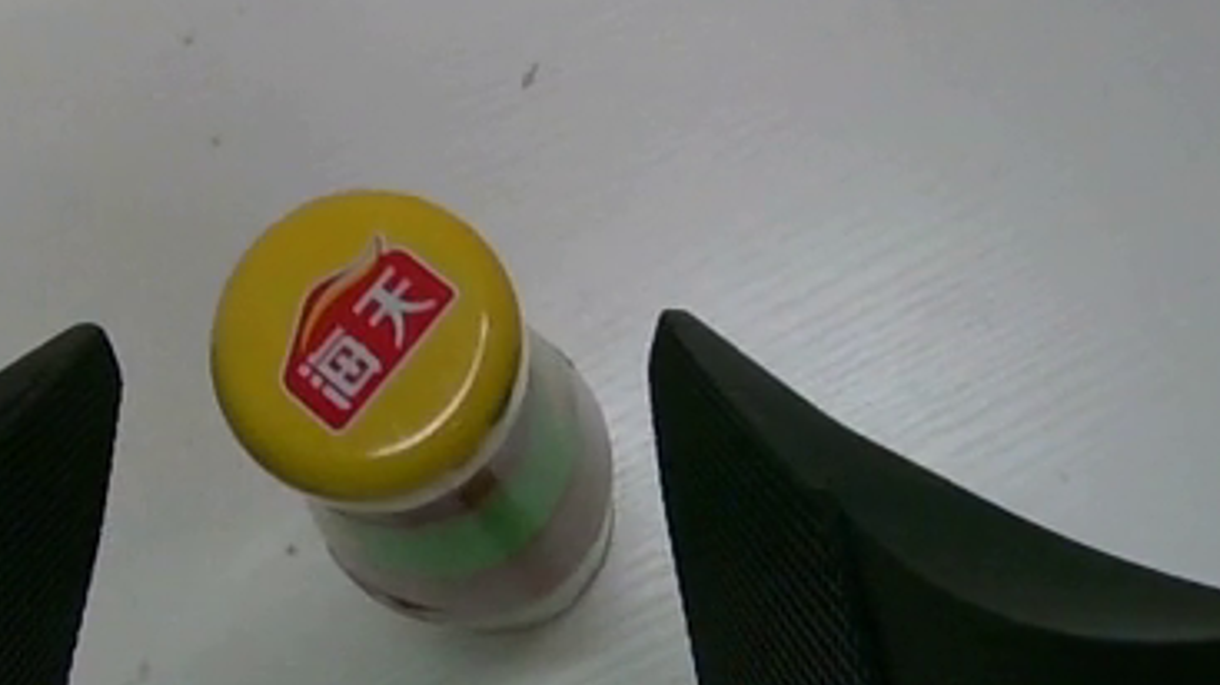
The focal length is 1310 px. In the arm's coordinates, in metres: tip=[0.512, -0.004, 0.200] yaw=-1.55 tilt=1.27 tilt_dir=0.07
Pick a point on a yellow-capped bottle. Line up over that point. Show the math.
Yellow-capped bottle: pixel (360, 330)
Going straight down, the gripper lands at: (381, 350)
Offset right in the image: about 0.001 m
Offset up in the image: about -0.002 m
Image right, in the arm's axes = (cos(yaw), sin(yaw)) = (cos(-1.55), sin(-1.55)) = (0.021, -1.000)
Image up, in the arm's axes = (-sin(yaw), cos(yaw)) = (1.000, 0.021)
Move = offset right * image right + offset up * image up = 0.001 * (0.021, -1.000) + (-0.002) * (1.000, 0.021) = (-0.002, -0.001) m
Goal = tip + move = (0.512, -0.004) + (-0.002, -0.001) = (0.510, -0.005) m
Length of the move = sqrt((-0.002)^2 + (-0.001)^2) = 0.002 m
Lined up to begin with (within 0.02 m)? 0.002 < 0.02, so yes
